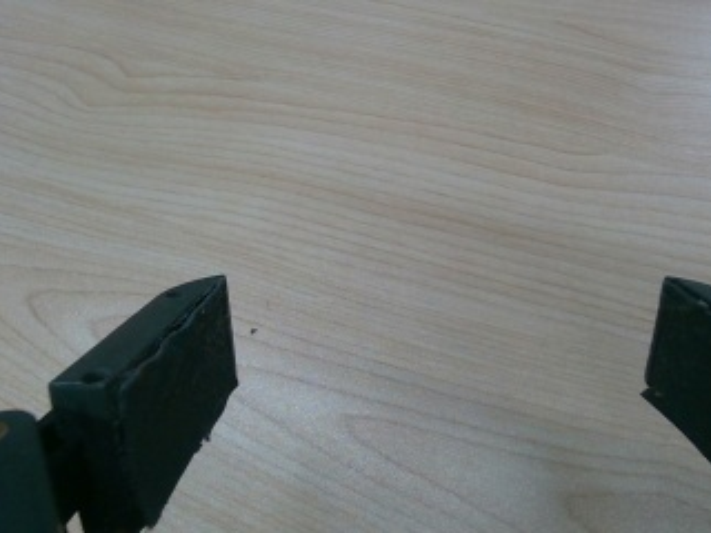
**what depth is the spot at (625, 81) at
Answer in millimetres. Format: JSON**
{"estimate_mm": 203}

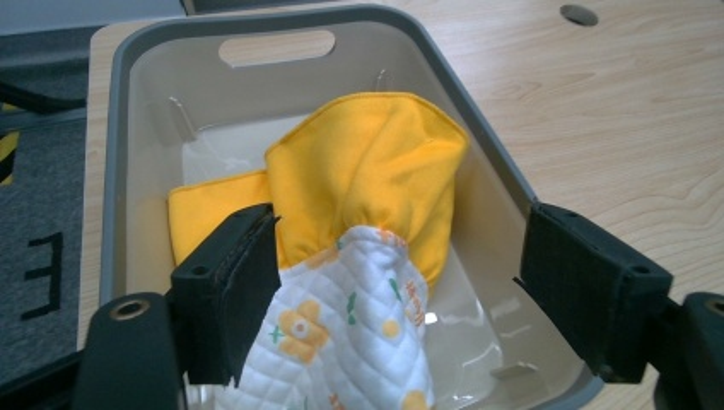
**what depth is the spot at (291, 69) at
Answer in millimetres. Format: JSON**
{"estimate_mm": 281}

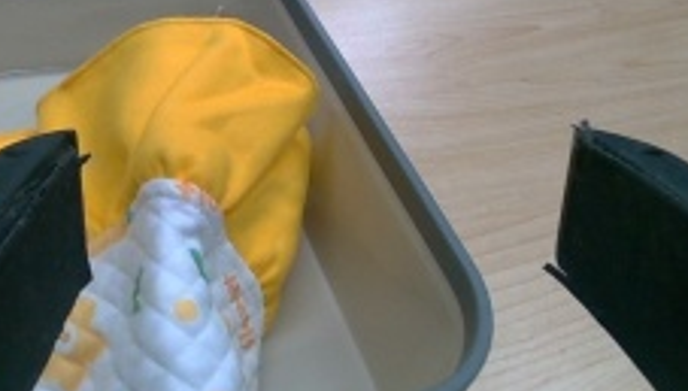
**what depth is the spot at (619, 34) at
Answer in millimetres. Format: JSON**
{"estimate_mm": 510}

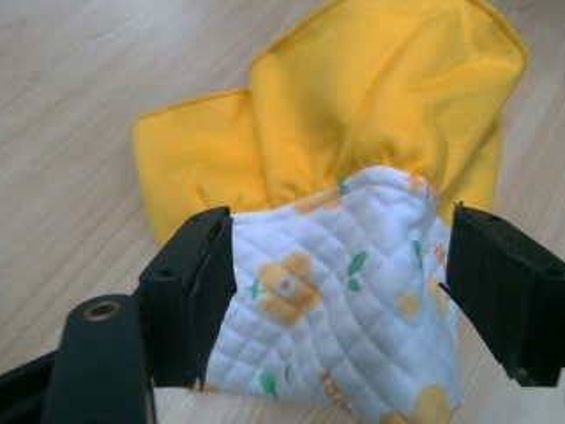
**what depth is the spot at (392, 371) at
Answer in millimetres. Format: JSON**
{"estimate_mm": 116}

